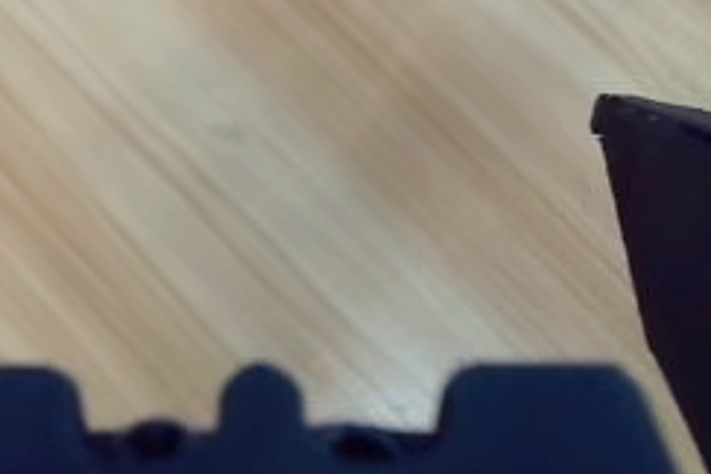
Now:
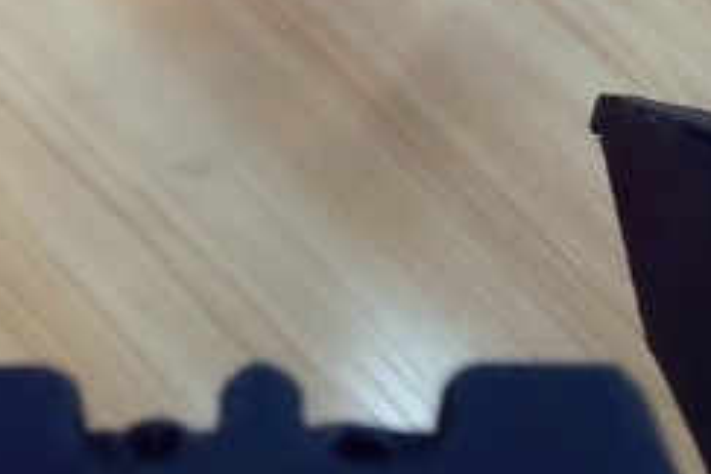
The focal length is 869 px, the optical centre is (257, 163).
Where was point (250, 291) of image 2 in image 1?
[279, 241]
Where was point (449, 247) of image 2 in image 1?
[458, 204]
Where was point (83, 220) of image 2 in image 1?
[131, 177]
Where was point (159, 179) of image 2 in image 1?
[200, 141]
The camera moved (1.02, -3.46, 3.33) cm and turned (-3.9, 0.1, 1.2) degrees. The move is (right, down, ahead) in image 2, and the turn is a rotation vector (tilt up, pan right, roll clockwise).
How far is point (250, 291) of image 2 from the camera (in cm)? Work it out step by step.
Match in image 1: (279, 241)
Lens distortion: small
Without the rotation = (279, 241) rotated by (3.9, -0.1, -1.2) degrees = (278, 181)
Disparity in y = 181 − 291 = -110 px
Pixels from centre = 181 − 163 = 18 px
Depth = (focal length × move down − pixels from centre × move ahead) / disparity = (869 × (-3.46) − 18 × 3.33) / (-110) = (-3006.74 − 59.94) / (-110) = -3066.68 / (-110) = 27.9 cm
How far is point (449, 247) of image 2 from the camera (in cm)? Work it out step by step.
Match in image 1: (458, 204)
Lens distortion: small
Without the rotation = (458, 204) rotated by (3.9, -0.1, -1.2) degrees = (456, 141)
Disparity in y = 141 − 247 = -106 px
Pixels from centre = 141 − 163 = -22 px
Depth = (focal length × move down − pixels from centre × move ahead) / disparity = (869 × (-3.46) − (-22) × 3.33) / (-106) = (-3006.74 − (-73.26)) / (-106) = -2933.48 / (-106) = 27.7 cm
